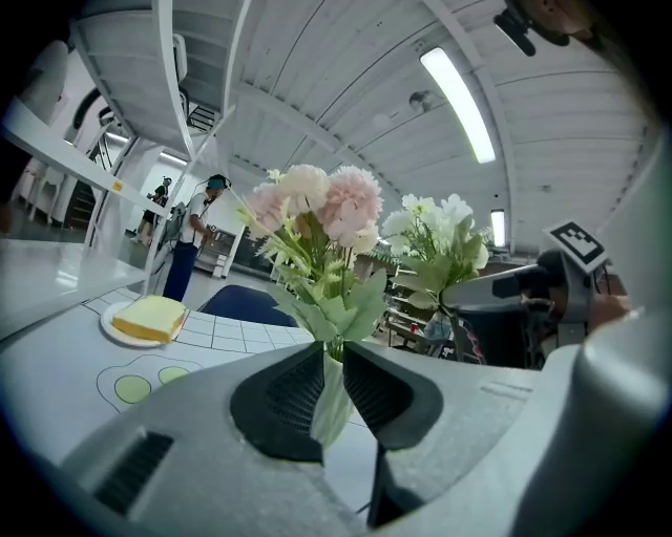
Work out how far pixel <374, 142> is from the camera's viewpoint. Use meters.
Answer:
Roughly 1.854 meters.
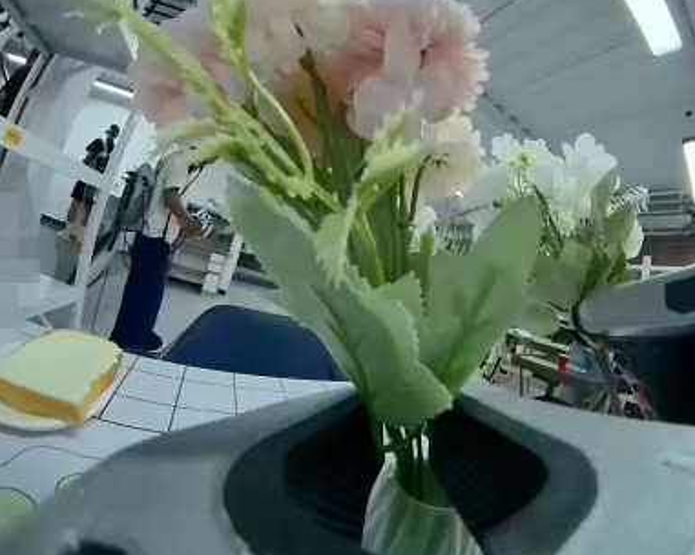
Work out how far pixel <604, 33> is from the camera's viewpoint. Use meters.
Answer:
Roughly 0.903 meters.
